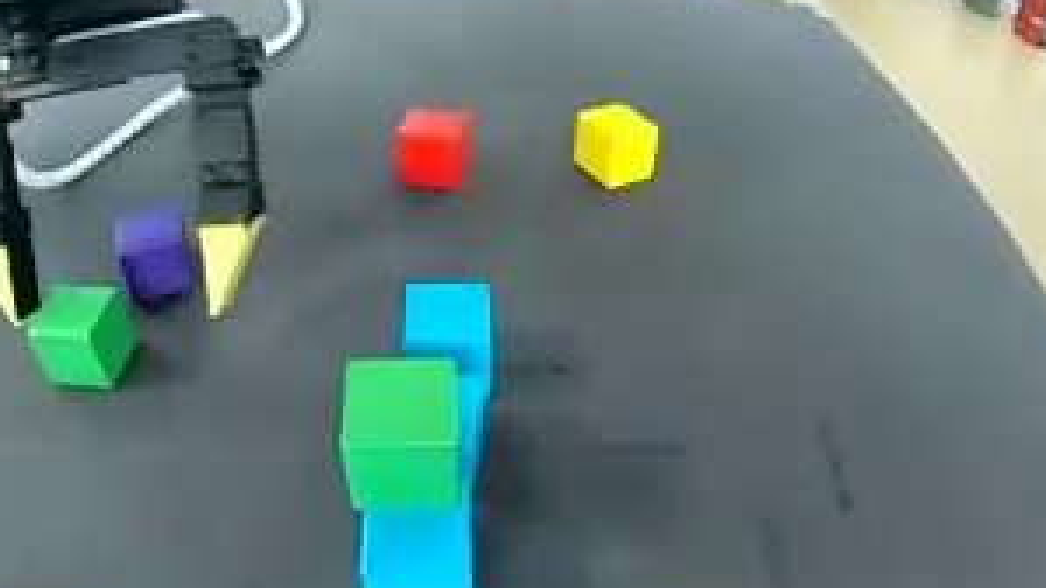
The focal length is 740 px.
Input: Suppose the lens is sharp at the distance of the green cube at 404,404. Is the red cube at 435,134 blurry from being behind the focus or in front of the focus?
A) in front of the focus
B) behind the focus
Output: B)
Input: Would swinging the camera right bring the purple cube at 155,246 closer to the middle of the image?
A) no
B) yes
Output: A)
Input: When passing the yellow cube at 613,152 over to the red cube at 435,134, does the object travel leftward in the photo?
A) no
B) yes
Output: B)
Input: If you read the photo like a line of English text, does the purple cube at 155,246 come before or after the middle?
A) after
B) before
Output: B)
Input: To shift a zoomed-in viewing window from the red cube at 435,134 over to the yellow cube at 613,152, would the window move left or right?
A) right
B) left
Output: A)
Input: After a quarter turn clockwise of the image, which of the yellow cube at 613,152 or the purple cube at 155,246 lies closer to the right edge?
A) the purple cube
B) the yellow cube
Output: B)
